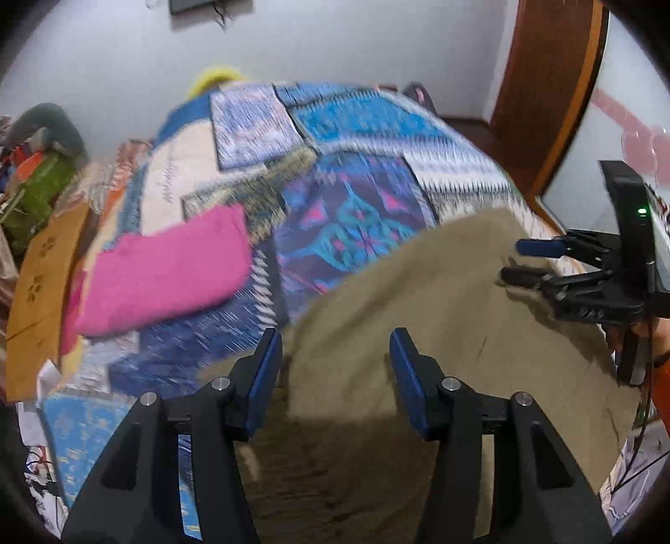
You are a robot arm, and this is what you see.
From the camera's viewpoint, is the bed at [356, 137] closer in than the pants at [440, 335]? no
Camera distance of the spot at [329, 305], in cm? about 17.5 centimeters
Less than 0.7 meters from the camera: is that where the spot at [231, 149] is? yes
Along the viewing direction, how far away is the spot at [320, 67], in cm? about 112.9 centimeters
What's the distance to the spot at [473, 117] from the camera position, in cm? about 176.5 centimeters
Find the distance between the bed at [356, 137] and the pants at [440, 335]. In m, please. about 0.293 meters
